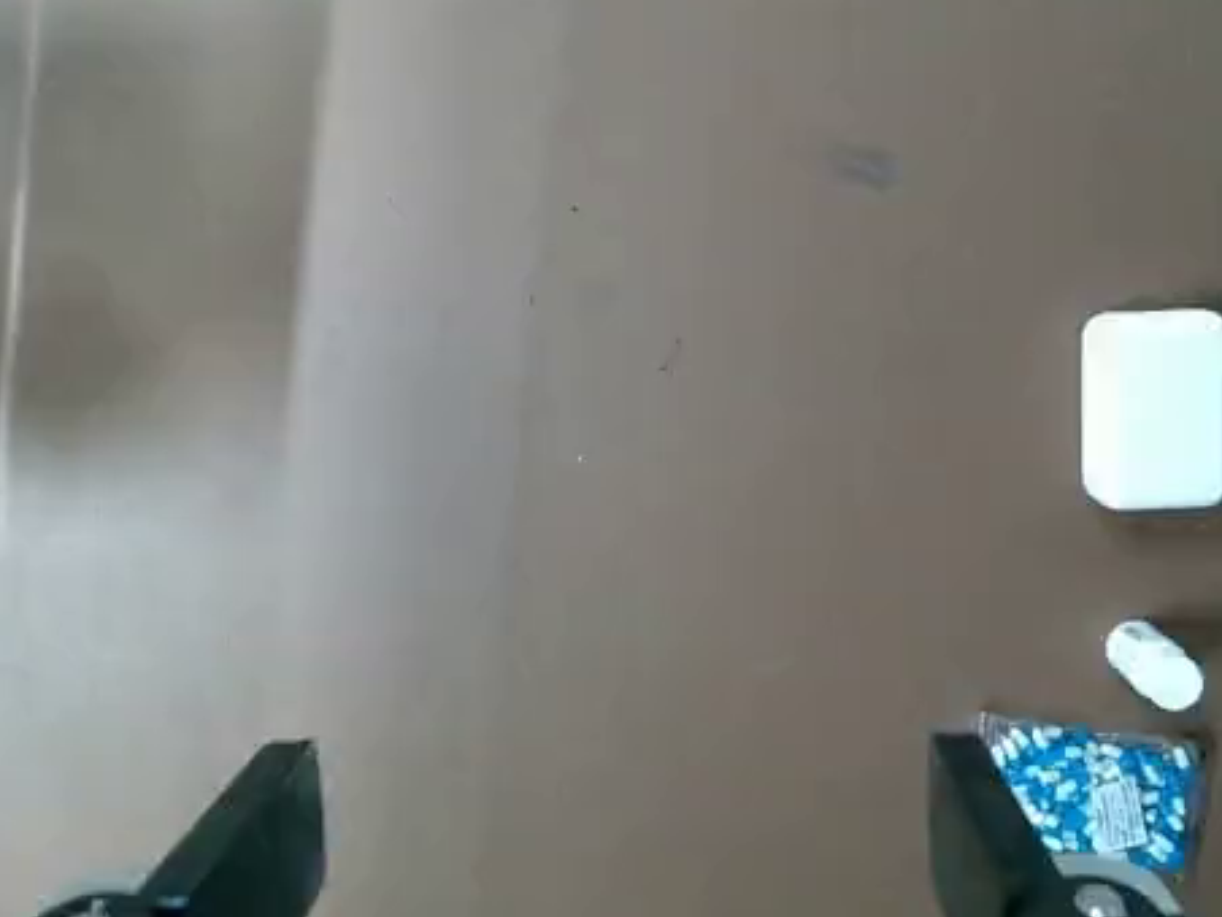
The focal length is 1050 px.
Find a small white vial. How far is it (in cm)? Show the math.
Pixel: (1153, 661)
Opposite edges: (1116, 627), (1194, 705)
Size in the image = sqrt((1194 - 1116)^2 + (705 - 627)^2) = 110 px
Real size ≈ 6.0 cm
Distance = focal length * real size / size in the image = 1050 * 6.0 / 110 = 57.3 cm
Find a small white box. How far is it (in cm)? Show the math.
Pixel: (1158, 369)
Opposite edges: (1158, 312), (1158, 509)
Size in the image = 509 - 312 = 197 px
Real size ≈ 10.7 cm
Distance = focal length * real size / size in the image = 1050 * 10.7 / 197 = 57.0 cm
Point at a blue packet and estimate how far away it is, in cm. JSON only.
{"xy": [1098, 793], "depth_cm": 61.0}
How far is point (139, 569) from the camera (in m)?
0.607
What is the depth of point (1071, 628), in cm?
60.9
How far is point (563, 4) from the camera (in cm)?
57.3
